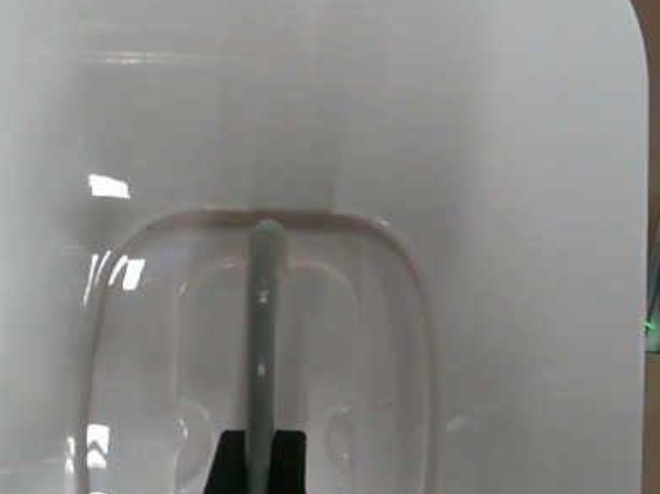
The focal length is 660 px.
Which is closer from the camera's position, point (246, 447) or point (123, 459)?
point (246, 447)

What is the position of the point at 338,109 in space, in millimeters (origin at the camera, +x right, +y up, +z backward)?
(2, 40, -192)

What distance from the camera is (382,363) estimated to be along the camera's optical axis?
0.20 m

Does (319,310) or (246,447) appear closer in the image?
(246,447)

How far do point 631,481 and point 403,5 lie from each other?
0.16m

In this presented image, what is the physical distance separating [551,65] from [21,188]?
0.16m

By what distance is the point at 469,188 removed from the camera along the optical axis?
201mm

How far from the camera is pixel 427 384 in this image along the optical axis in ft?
0.68

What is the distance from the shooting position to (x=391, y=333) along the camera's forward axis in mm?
205

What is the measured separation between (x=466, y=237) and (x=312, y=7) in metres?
0.08

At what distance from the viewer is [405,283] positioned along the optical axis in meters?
0.20

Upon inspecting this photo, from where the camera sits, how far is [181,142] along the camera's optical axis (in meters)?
0.19

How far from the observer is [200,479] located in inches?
7.55

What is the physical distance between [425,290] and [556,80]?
74 mm

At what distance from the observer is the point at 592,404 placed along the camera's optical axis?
0.21m

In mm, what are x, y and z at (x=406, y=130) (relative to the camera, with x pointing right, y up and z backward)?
(23, 35, -197)

